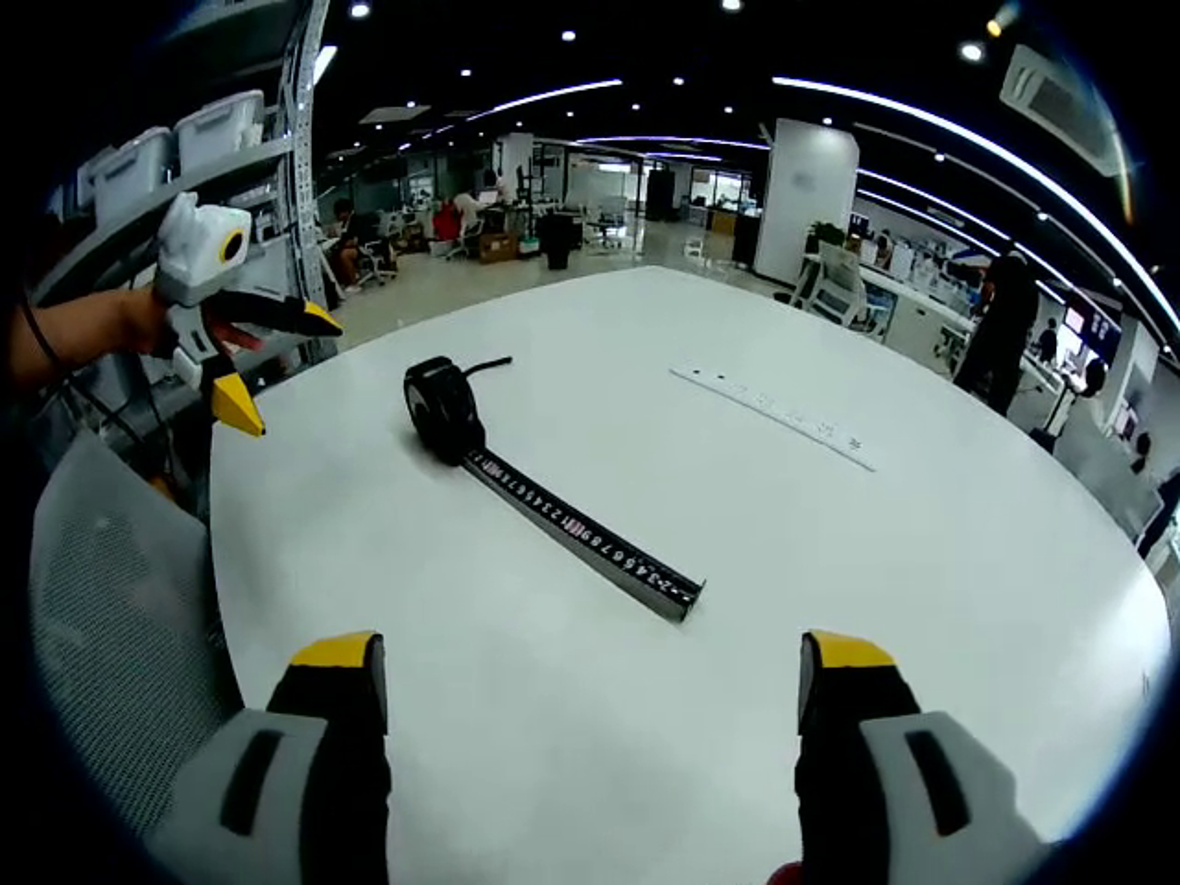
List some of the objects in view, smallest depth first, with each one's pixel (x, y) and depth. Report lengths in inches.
black tape measure: [441, 404]; 12.3 in
white ruler: [832, 436]; 16.2 in
white office chair: [837, 295]; 87.6 in
green potted plant: [821, 231]; 103.9 in
white office chair: [377, 262]; 141.0 in
black trash bin: [555, 231]; 161.0 in
cardboard box: [495, 247]; 166.4 in
white office chair: [469, 233]; 170.3 in
white office chair: [611, 211]; 196.6 in

